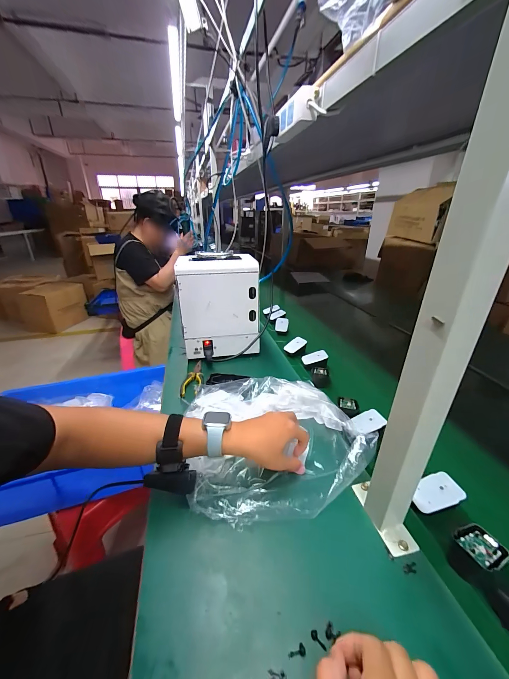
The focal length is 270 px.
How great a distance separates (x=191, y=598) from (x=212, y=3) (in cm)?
140.8

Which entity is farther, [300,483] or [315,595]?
[300,483]

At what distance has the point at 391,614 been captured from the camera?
28.9 centimetres

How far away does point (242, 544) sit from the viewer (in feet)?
1.150

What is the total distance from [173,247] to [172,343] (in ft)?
2.574

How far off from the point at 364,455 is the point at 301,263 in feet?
6.507

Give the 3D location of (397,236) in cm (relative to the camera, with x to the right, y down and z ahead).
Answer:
(101.7, -73.0, 189.3)

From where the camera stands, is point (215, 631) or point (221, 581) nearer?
point (215, 631)

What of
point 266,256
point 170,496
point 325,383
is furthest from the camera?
point 266,256

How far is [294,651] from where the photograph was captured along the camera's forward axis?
265 mm

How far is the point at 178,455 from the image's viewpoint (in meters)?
0.376

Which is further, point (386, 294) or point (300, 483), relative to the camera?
point (386, 294)

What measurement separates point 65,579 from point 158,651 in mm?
262

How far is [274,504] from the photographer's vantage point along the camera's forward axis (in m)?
0.394

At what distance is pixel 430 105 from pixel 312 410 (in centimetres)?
71.6

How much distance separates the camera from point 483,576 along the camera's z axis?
1.023 feet

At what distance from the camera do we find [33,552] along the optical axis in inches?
40.69

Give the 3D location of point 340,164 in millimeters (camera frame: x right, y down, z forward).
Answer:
(369, -753, 1142)

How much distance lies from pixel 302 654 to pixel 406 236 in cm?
211.8

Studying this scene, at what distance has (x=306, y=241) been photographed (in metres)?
1.989

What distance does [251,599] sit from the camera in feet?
0.980

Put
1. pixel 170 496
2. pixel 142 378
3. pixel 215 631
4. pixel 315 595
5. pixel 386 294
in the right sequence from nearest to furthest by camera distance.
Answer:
pixel 215 631 < pixel 315 595 < pixel 170 496 < pixel 142 378 < pixel 386 294

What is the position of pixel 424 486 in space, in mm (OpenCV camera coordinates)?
(255, 221, 399)
